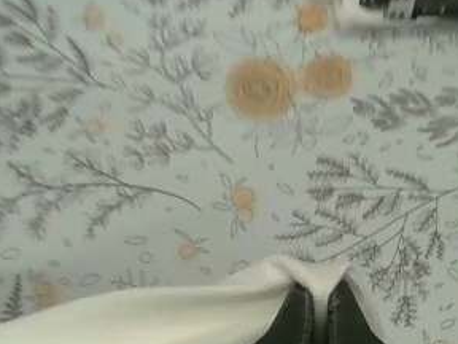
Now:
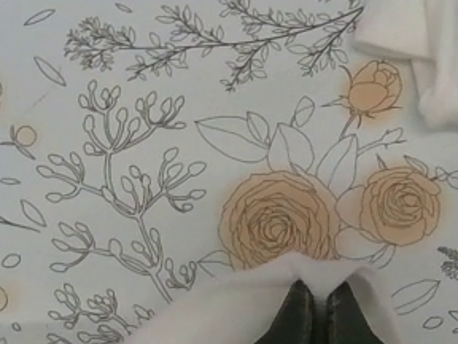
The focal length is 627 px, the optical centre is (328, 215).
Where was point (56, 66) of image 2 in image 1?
[134, 3]
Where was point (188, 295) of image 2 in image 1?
[208, 121]
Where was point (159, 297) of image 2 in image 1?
[191, 125]
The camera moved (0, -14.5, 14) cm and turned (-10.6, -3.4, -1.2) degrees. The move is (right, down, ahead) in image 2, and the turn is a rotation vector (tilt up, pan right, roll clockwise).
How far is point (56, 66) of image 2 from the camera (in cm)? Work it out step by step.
Match in image 1: (134, 3)
Lens distortion: small
Corrected for the turn = (134, 3) rotated by (10.6, 3.4, 1.2) degrees = (165, -136)
Parallax in y = -136 - 66 = -202 px
Pixels from centre = -136 - 215 = -351 px
Depth = (focal length * move down - pixels from centre * move ahead) / parallax = (627 * (-14.5) - (-351) * 14) / (-202) = (-9091.5 - (-4914)) / (-202) = -4177.5 / (-202) = 20.7 cm
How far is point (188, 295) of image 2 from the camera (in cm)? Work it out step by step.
Match in image 1: (208, 121)
Lens distortion: small
Corrected for the turn = (208, 121) rotated by (10.6, 3.4, 1.2) degrees = (245, -3)
Parallax in y = -3 - 295 = -298 px
Pixels from centre = -3 - 215 = -218 px
Depth = (focal length * move down - pixels from centre * move ahead) / parallax = (627 * (-14.5) - (-218) * 14) / (-298) = (-9091.5 - (-3052)) / (-298) = -6039.5 / (-298) = 20.3 cm
